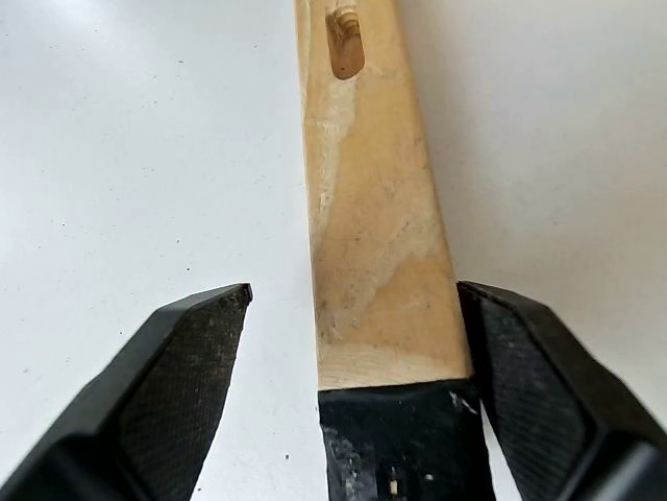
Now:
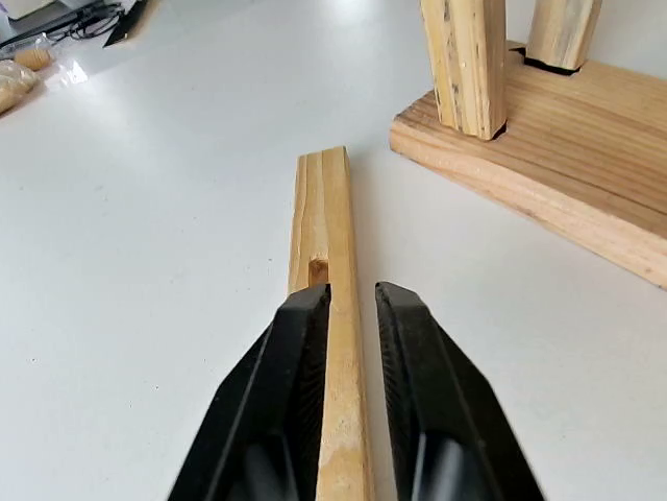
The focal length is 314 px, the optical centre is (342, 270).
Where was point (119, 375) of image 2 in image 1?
[29, 212]
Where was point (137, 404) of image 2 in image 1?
[48, 239]
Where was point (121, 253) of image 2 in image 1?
[25, 86]
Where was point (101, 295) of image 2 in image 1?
[8, 135]
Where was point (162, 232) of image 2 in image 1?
[64, 52]
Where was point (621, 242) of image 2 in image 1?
out of view
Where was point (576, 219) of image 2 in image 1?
out of view
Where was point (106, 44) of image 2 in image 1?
out of view
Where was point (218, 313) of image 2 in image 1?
[125, 131]
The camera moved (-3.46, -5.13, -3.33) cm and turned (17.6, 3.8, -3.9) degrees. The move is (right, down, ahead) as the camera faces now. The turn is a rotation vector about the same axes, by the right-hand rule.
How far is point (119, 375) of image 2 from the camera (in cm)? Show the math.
In image 1: (29, 212)
Lens distortion: small
Without the rotation = (29, 212) rotated by (-17.6, -3.8, 3.9) degrees = (-7, 286)
Shift in x = -7 - 119 = -126 px
Pixels from centre = -7 - 342 = -349 px
Depth = (focal length × move right - pixels from centre × move ahead) / shift = (314 × (-3.46) - (-349) × (-3.33)) / (-126) = (-1086.44 - 1162.17) / (-126) = -2248.61 / (-126) = 17.8 cm
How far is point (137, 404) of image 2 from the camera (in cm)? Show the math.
In image 1: (48, 239)
Lens distortion: small
Without the rotation = (48, 239) rotated by (-17.6, -3.8, 3.9) degrees = (4, 315)
Shift in x = 4 - 137 = -133 px
Pixels from centre = 4 - 342 = -338 px
Depth = (focal length × move right - pixels from centre × move ahead) / shift = (314 × (-3.46) - (-338) × (-3.33)) / (-133) = (-1086.44 - 1125.54) / (-133) = -2211.98 / (-133) = 16.6 cm
